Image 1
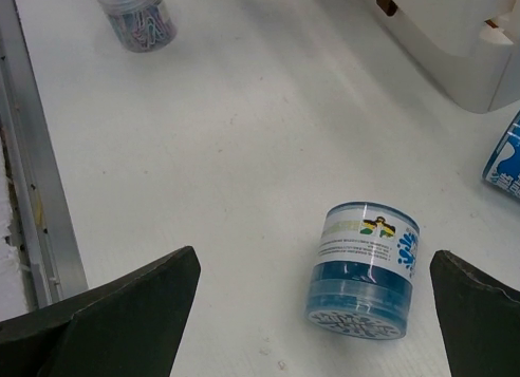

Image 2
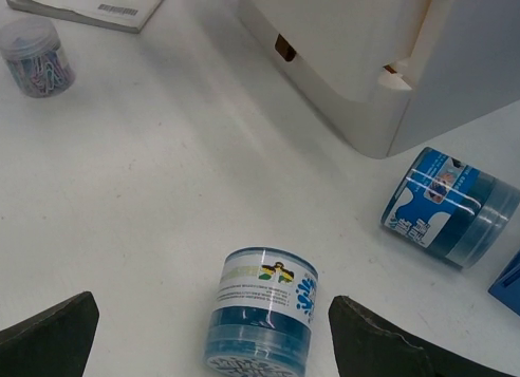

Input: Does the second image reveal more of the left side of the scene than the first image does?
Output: no
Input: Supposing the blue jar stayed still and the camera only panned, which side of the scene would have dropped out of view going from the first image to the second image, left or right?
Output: left
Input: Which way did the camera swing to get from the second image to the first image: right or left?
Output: left
